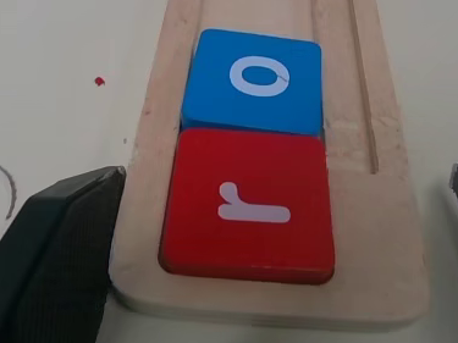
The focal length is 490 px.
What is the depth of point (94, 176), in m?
0.093
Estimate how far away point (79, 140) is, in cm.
11.5
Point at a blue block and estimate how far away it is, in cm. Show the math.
Pixel: (258, 82)
Edge pixels: (190, 78), (320, 85)
Span in pixels = √((320 - 190)² + (85 - 78)²) = 130 px
True span ≈ 3.0 cm
Depth = focal length × true span / span in pixels = 490 × 3.0 / 130 = 11.3 cm
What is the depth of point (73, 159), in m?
0.112
